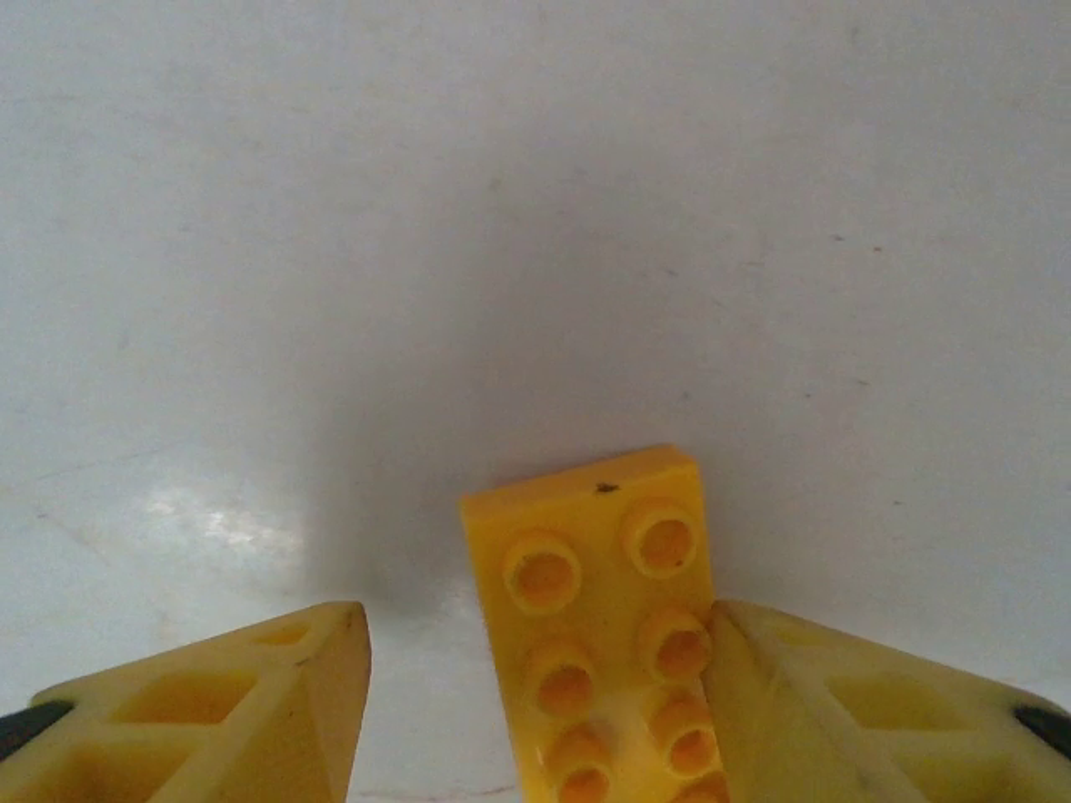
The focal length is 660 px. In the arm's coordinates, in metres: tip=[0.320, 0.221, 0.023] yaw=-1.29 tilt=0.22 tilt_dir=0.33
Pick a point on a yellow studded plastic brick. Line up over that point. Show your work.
Yellow studded plastic brick: pixel (604, 619)
Where the gripper would land: (541, 636)
Offset right in the image ≈ 0.009 m
Offset up in the image ≈ 0.005 m
Image right, in the arm's axes = (cos(yaw), sin(yaw)) = (cos(-1.29), sin(-1.29)) = (0.277, -0.961)
Image up, in the arm's axes = (-sin(yaw), cos(yaw)) = (0.961, 0.277)
Move = offset right × image right + offset up × image up = 0.009 × (0.277, -0.961) + 0.005 × (0.961, 0.277) = (0.007, -0.007) m
Target = tip + move = (0.320, 0.221) + (0.007, -0.007) = (0.327, 0.214) m
Distance to move = √(0.007² + (-0.007)²) = 0.010 m
Lined up before the move (within 0.02 m)? 0.010 < 0.02, so yes
